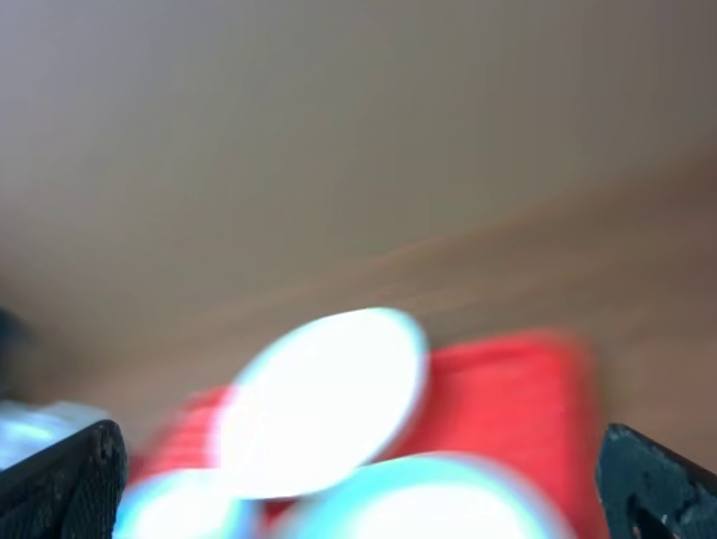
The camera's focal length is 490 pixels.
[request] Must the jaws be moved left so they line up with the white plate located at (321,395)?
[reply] yes
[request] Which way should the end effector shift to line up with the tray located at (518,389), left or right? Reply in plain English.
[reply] I'm going with right.
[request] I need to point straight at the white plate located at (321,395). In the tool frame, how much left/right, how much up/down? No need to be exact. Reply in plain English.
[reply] The gripper should go 2 inches left and 9 inches down.
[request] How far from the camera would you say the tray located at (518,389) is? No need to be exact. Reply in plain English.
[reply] 13 inches, roughly.
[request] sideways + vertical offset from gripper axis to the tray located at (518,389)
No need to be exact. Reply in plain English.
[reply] To center the tray located at (518,389) on the tool axis, the gripper moves 4 inches right and 6 inches down.
